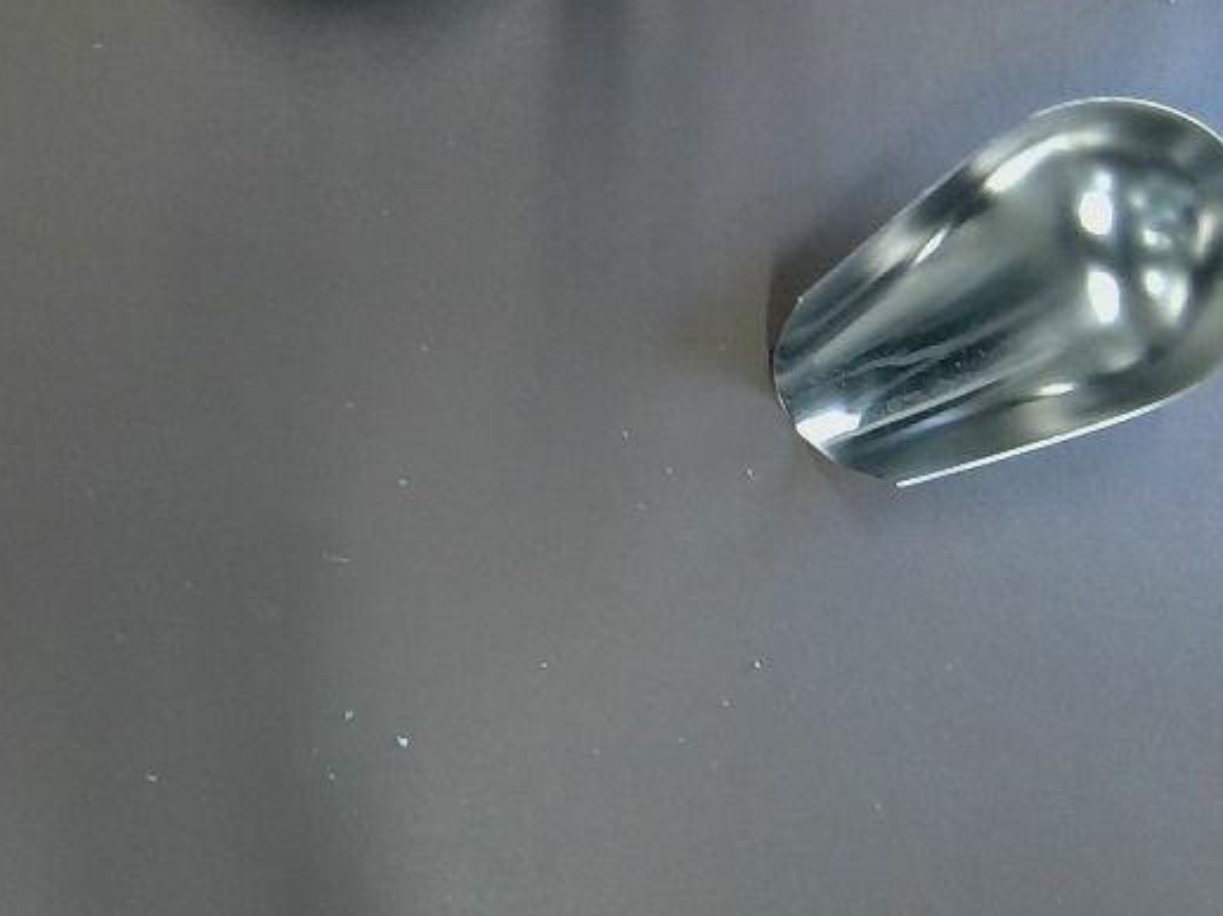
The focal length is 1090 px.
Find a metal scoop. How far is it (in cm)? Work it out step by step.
Position in the image: (1042, 299)
Endpoints: (965, 164), (1061, 439)
Apparent span = sqrt((1061 - 965)^2 + (439 - 164)^2) = 291 px
Physical span: about 9.2 cm
Distance = focal length * physical span / apparent span = 1090 * 9.2 / 291 = 34.5 cm
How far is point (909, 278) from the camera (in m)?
0.34
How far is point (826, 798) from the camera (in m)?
0.36
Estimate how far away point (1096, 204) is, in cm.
34.1
